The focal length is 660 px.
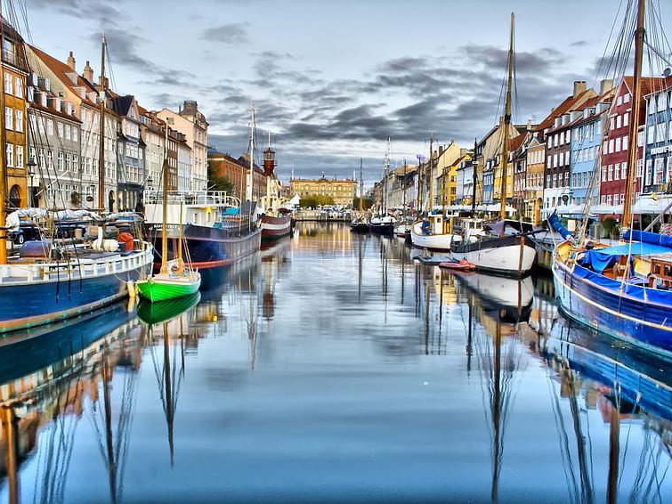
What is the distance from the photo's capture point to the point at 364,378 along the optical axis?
15.3 m

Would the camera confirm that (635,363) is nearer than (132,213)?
Yes

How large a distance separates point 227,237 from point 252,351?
85.4 feet

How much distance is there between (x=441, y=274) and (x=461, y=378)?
23390 mm

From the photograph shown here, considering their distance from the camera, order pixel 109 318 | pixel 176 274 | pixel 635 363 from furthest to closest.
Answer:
1. pixel 176 274
2. pixel 109 318
3. pixel 635 363

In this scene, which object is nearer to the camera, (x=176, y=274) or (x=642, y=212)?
(x=176, y=274)

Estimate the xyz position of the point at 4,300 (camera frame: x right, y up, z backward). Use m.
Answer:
(-9.15, -1.34, -18.03)

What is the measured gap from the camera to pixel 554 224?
3432 cm

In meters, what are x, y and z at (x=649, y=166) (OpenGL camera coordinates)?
(24.42, 6.63, -51.57)

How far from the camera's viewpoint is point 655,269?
20.2 meters

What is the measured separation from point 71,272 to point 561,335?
15.8 m

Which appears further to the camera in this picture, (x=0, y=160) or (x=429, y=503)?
(x=0, y=160)

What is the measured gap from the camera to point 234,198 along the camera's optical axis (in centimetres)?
4790

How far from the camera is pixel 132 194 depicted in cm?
7125

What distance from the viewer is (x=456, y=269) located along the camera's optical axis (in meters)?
41.2

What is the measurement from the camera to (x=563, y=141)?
71046 mm

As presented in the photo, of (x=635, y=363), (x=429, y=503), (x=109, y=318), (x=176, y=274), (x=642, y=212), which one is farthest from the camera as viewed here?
(x=642, y=212)

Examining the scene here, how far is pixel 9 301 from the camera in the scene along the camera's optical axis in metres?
18.2

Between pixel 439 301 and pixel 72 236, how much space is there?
22016 mm

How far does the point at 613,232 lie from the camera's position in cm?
4757

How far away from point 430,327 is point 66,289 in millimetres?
11871

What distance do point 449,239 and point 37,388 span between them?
4576 centimetres

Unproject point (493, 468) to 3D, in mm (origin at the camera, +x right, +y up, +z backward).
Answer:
(2441, -3359, -10216)
